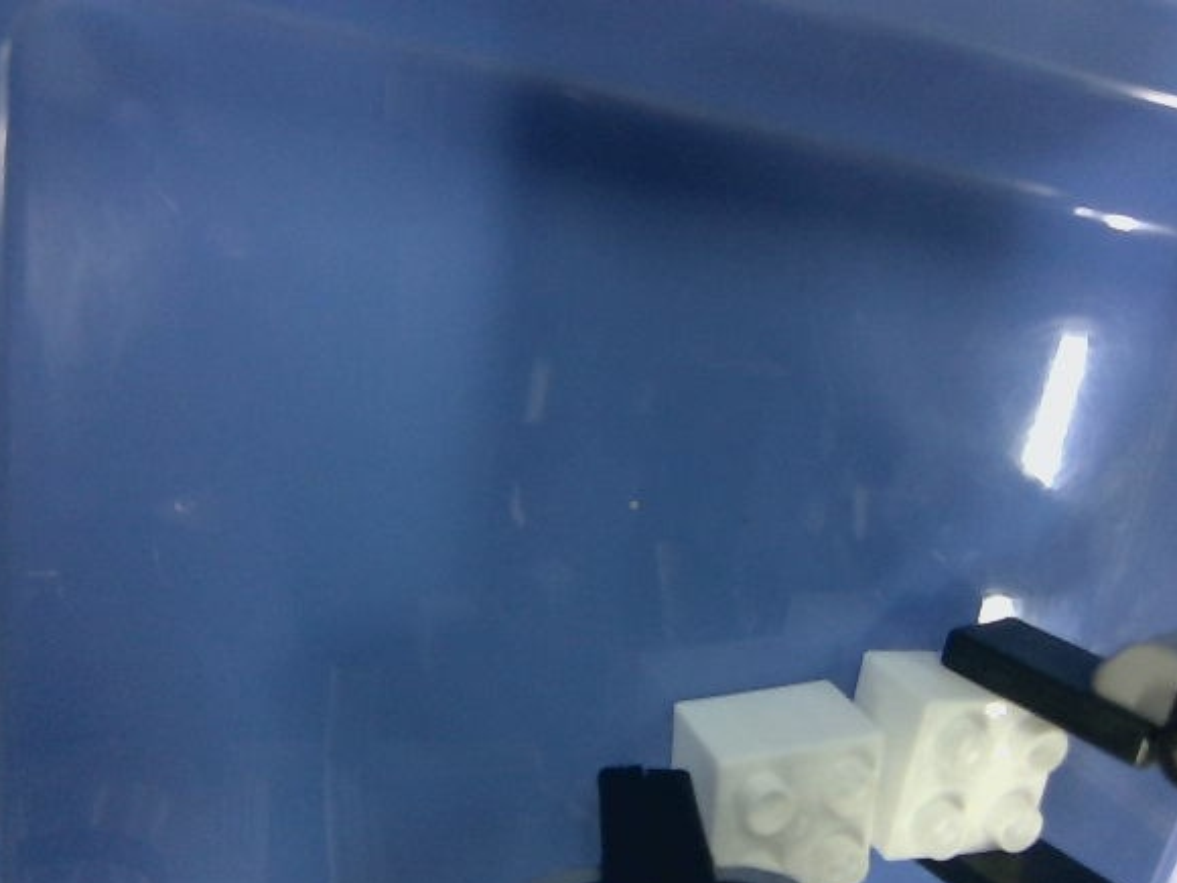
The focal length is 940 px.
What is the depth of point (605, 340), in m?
0.147
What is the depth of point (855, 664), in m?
0.182
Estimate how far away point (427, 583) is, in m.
0.151
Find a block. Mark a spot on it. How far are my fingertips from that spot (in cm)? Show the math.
Where the fingertips would meet: at (642, 828), depth ≈ 16.0 cm
Block: at (973, 760), depth ≈ 16.8 cm
Ahead = object depth − fingertip depth = 16.8 − 16.0 = 0.8 cm
Right of the fingertips ≈ 6.0 cm
Down from the fingertips ≈ -0.9 cm
Straight-line distance = √(ahead² + right² + down²) = √(0.8² + 6.0² + (-0.9)²) = 6.1 cm
